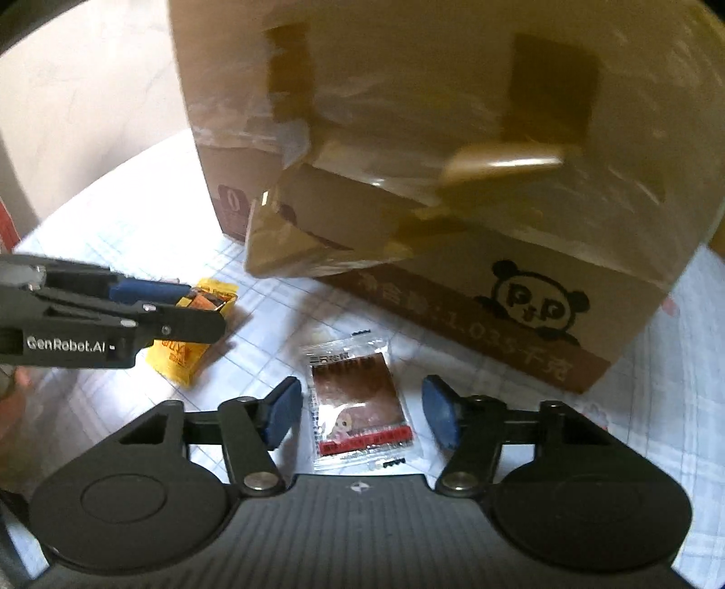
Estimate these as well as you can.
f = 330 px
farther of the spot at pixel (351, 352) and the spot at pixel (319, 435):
spot at pixel (351, 352)
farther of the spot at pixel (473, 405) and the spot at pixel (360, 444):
spot at pixel (360, 444)
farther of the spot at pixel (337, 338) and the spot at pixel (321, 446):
spot at pixel (337, 338)
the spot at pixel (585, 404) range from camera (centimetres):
13.5
